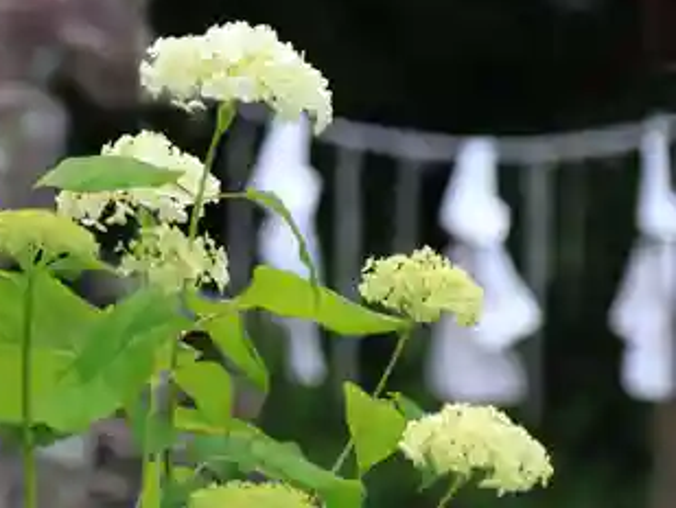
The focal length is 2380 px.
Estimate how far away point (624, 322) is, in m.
3.481
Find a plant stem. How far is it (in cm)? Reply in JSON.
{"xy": [377, 393], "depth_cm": 135.8}
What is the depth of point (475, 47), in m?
3.649
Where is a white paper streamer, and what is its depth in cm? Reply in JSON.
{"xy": [281, 239], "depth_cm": 314.9}
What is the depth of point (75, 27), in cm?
305.9
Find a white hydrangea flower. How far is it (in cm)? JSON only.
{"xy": [237, 71], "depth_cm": 128.3}
